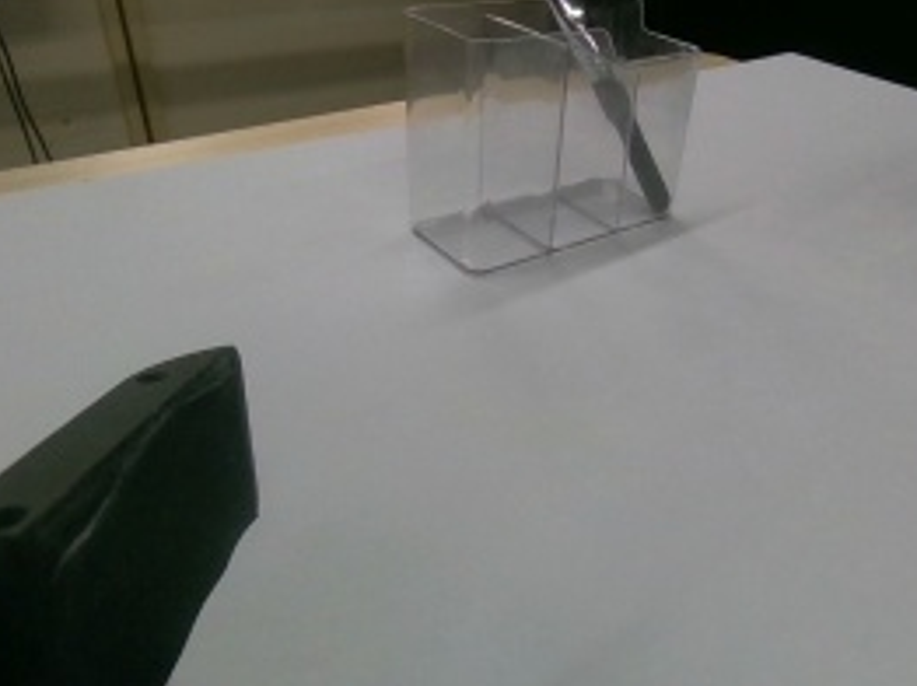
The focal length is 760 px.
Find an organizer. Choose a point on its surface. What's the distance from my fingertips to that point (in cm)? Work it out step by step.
Where the fingertips would meet: pixel (594, 376), depth ≈ 11.4 cm
Organizer: pixel (547, 120), depth ≈ 31.3 cm
Forward = object depth − fingertip depth = 31.3 − 11.4 = 19.9 cm
Right of the fingertips ≈ -0.2 cm
Down from the fingertips ≈ -9.2 cm
Total distance = √(forward² + right² + down²) = √(19.9² + (-0.2)² + (-9.2)²) = 21.9 cm
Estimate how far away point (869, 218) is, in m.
0.410
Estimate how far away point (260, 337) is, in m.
0.287
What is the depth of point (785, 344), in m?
0.305
